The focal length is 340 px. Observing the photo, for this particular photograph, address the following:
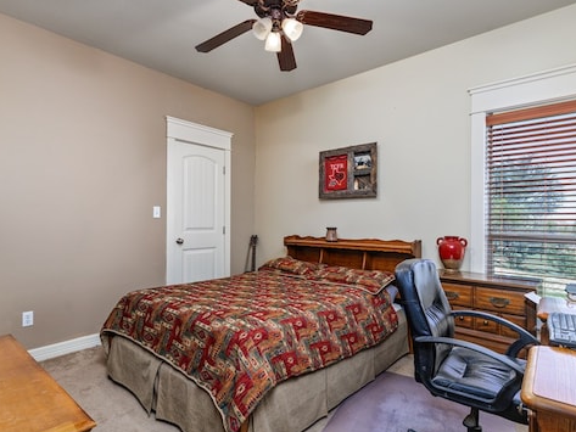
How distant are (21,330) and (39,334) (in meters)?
0.14

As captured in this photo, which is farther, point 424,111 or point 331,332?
point 424,111

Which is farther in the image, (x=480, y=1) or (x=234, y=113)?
(x=234, y=113)

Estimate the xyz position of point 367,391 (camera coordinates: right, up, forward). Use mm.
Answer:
(546, -1226, 2416)

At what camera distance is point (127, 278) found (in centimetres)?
336

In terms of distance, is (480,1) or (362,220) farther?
(362,220)

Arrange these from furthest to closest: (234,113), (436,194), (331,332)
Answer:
1. (234,113)
2. (436,194)
3. (331,332)

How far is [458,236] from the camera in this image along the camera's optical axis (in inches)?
123

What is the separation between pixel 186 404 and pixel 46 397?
939mm

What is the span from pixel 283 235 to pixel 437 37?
2622 mm

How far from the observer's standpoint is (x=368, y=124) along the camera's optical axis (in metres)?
3.71

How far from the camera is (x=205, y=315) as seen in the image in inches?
76.8

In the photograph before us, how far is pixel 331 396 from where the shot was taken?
2125mm

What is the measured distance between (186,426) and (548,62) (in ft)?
11.7

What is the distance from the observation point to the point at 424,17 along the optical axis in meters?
2.77

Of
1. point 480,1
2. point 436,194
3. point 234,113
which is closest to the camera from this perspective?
point 480,1

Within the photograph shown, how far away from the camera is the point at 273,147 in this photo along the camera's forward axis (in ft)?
14.9

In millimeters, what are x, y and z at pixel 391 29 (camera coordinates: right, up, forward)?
(850, 1544, 2930)

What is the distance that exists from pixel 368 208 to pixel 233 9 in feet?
7.34

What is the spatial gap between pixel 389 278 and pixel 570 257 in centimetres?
129

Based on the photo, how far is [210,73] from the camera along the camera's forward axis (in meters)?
3.69

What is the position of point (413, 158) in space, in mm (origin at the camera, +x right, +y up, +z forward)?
(1202, 550, 3405)

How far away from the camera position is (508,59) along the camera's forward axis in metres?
2.93
